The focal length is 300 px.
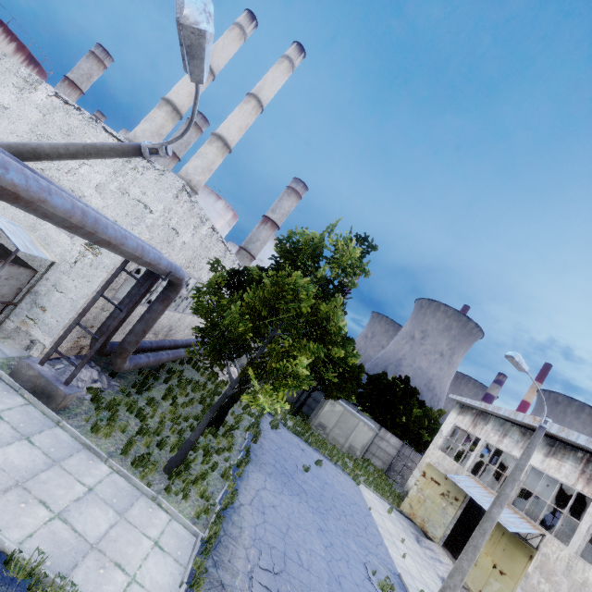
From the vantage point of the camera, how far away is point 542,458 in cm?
1716

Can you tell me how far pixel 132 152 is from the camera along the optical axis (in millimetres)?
5211

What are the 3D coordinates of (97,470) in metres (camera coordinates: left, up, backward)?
(5.14, -4.51, -7.66)

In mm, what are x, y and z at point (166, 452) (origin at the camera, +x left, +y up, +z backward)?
(4463, -5384, -10164)

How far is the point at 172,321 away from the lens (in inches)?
736

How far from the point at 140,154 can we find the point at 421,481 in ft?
84.1

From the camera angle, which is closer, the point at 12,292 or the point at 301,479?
the point at 12,292

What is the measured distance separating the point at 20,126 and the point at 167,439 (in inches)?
513

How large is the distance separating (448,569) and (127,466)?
19571mm

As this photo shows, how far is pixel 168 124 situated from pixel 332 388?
32923 mm

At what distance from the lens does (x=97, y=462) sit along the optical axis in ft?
25.9

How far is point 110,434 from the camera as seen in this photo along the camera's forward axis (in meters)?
8.90

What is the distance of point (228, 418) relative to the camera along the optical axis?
16562 millimetres

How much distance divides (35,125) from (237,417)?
52.4ft

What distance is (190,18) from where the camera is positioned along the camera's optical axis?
2.96 meters

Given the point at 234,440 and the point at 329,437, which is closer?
the point at 234,440

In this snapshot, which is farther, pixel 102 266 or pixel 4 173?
pixel 102 266

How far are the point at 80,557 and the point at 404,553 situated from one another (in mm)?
16061

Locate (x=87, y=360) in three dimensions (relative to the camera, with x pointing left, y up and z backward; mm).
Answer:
(6287, -1938, -8922)

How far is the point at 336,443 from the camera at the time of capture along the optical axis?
2566cm

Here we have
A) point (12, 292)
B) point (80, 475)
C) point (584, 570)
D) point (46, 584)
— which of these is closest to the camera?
point (46, 584)

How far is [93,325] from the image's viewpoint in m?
11.7

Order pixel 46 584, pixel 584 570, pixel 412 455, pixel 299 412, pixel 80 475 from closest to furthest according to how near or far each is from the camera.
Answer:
pixel 46 584
pixel 80 475
pixel 584 570
pixel 299 412
pixel 412 455
